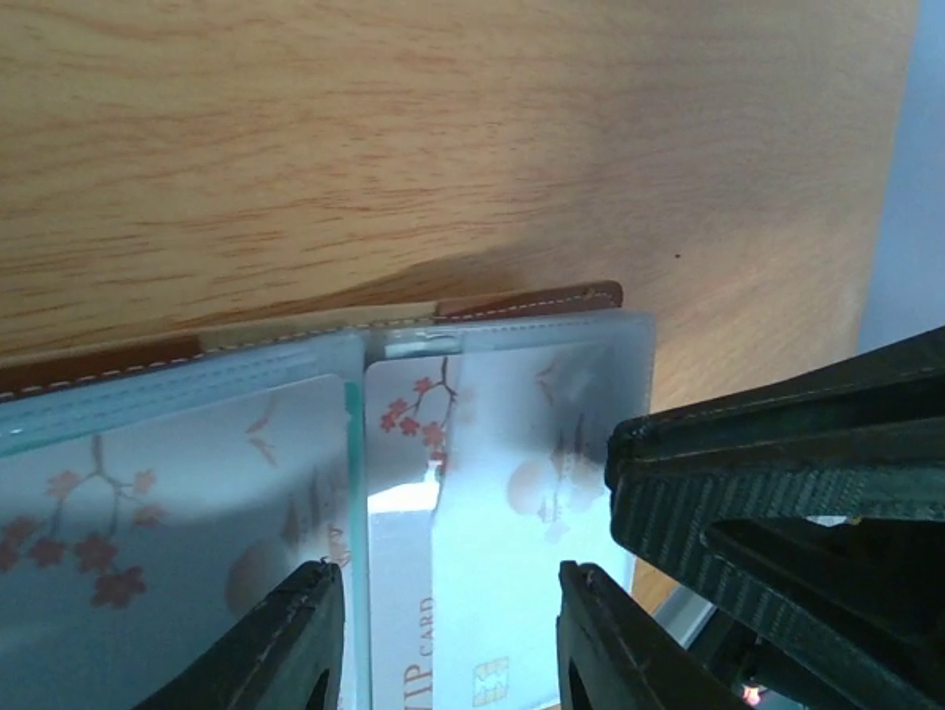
Input: What is the vertical displacement of the card at (107, 553) from the gripper axis in the end effector's frame? No need to be exact. Reply in plain English.
Output: Should be 2 cm up.
Input: What's the depth to the card at (107, 553)? No need to be exact. Reply in plain English.
Output: I'd estimate 8 cm.
Input: Lateral offset direction of the card at (107, 553) relative to the TCP: left or right? Reply in plain English.
Output: I'm going with left.
